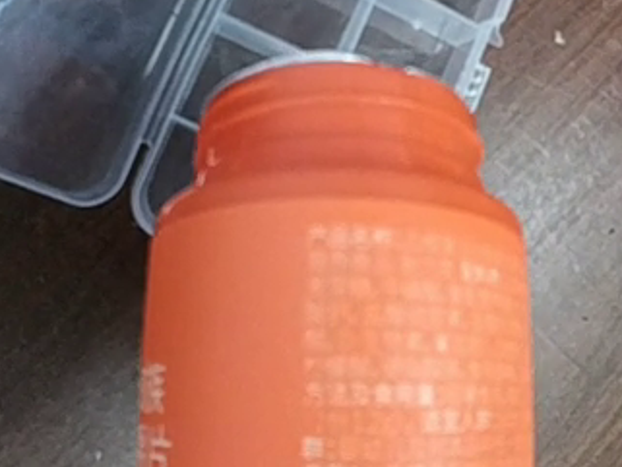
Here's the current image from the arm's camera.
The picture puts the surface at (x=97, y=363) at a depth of 160 millimeters.
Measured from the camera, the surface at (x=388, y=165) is 76 millimeters away.
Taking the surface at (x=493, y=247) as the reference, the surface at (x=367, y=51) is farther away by 83 millimeters.
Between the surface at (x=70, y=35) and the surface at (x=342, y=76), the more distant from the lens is the surface at (x=70, y=35).
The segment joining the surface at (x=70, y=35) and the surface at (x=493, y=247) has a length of 122 millimeters.
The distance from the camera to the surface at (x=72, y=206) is 155 millimeters.
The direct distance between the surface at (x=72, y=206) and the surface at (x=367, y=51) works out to 83 millimeters.
